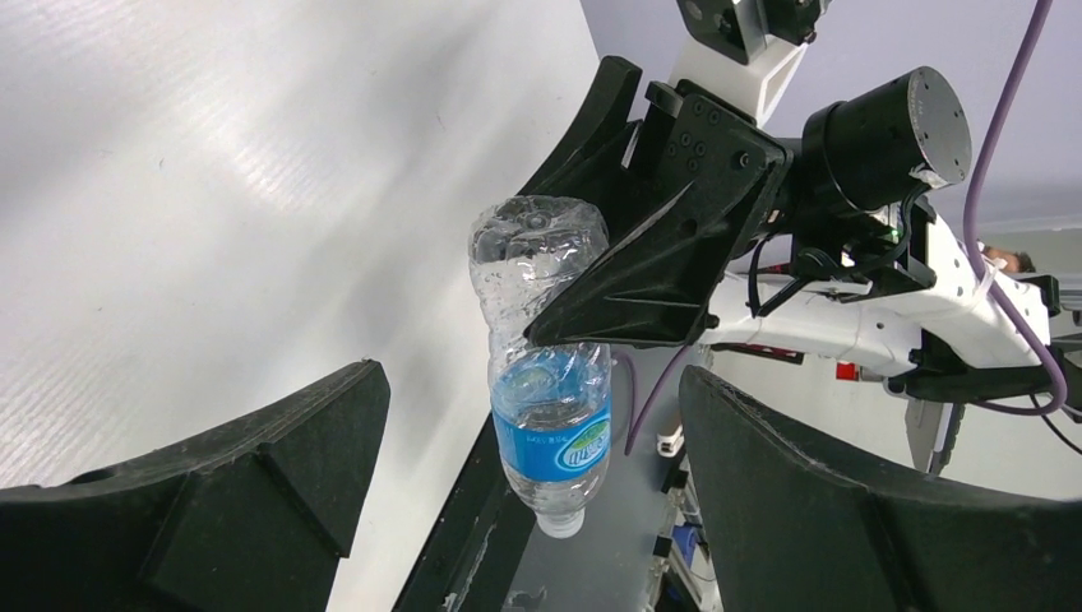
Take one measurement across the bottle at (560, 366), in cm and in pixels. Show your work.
True size ≈ 6.1 cm
Edge pixels: (489, 368), (610, 365)
Size in pixels = √((610 − 489)² + (368 − 365)²) = 121 px
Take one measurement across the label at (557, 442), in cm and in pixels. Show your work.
True size ≈ 5.9 cm
Edge pixels: (500, 449), (610, 436)
Size in pixels = √((610 − 500)² + (449 − 436)²) = 111 px
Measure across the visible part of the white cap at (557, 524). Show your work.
True size ≈ 2.6 cm
Edge pixels: (540, 527), (582, 522)
Size in pixels = √((582 − 540)² + (527 − 522)²) = 42 px
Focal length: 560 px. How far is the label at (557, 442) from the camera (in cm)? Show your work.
Depth = focal length × true size / size in pixels = 560 × 5.9 / 111 = 29.8 cm
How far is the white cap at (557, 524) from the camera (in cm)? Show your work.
Depth = focal length × true size / size in pixels = 560 × 2.6 / 42 = 34.7 cm
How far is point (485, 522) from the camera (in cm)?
48.3
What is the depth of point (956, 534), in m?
0.047
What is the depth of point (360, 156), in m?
0.359
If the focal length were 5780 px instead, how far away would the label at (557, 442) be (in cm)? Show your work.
Depth = focal length × true size / size in pixels = 5780 × 5.9 / 111 = 307.2 cm
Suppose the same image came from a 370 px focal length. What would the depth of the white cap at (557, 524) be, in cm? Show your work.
Depth = focal length × true size / size in pixels = 370 × 2.6 / 42 = 22.9 cm
